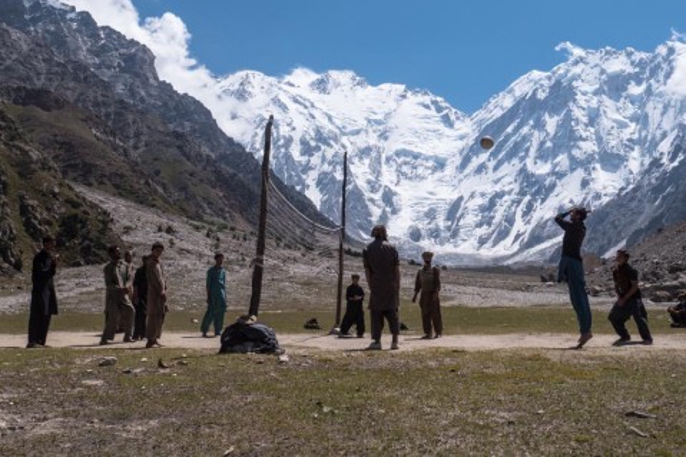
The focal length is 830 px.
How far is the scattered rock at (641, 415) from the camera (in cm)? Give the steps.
Edge pixels: (624, 413), (655, 416)
Real size: about 39.5 cm
Size in the image = sqrt((655 - 624)^2 + (416 - 413)^2) = 31 px
Distance from the camera = focal length * real size / size in the image = 830 * 39.5 / 31 = 1057.6 cm
